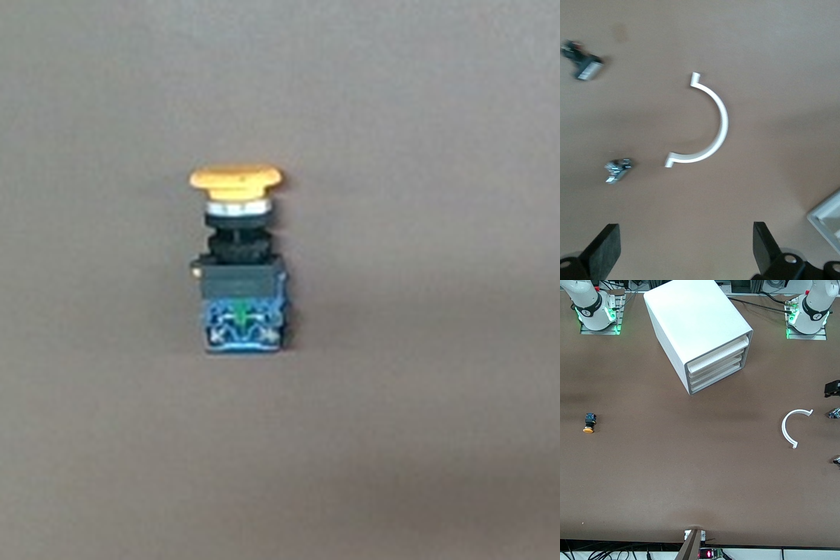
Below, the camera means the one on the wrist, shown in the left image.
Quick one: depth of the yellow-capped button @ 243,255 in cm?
49.4 centimetres
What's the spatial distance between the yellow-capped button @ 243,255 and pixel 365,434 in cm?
10.4 centimetres
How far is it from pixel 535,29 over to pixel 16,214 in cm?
24.6 centimetres
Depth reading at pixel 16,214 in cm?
53.2 centimetres
